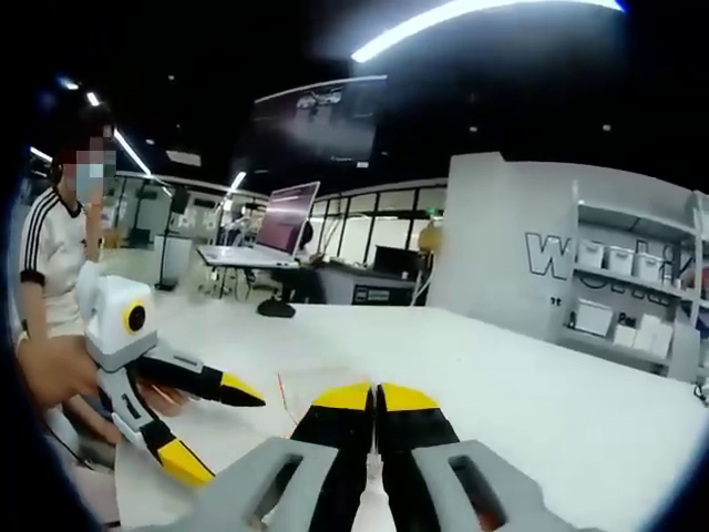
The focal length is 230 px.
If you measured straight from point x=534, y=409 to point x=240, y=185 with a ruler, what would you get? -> 5.93 metres
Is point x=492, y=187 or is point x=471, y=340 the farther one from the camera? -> point x=492, y=187
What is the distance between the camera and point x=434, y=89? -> 1.72 metres
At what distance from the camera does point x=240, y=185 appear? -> 4.66 metres
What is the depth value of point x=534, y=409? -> 0.27 metres
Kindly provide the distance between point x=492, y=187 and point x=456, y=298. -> 1.43 metres
